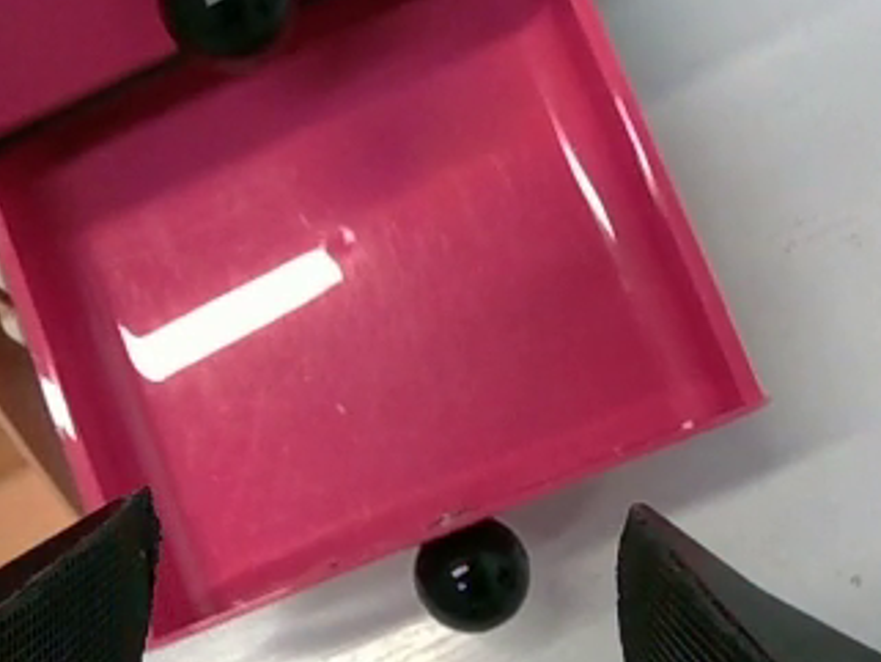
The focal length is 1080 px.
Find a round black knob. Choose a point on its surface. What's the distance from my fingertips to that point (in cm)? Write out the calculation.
Where the fingertips would meet: at (381, 519), depth ≈ 14.9 cm
Round black knob: at (473, 575), depth ≈ 27.6 cm
Ahead = object depth - fingertip depth = 27.6 - 14.9 = 12.7 cm
Right of the fingertips ≈ 1.9 cm
Down from the fingertips ≈ 2.9 cm
Straight-line distance = √(ahead² + right² + down²) = √(12.7² + 1.9² + 2.9²) = 13.2 cm
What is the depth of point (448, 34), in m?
0.31
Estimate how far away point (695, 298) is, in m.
0.27
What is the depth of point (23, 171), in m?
0.30
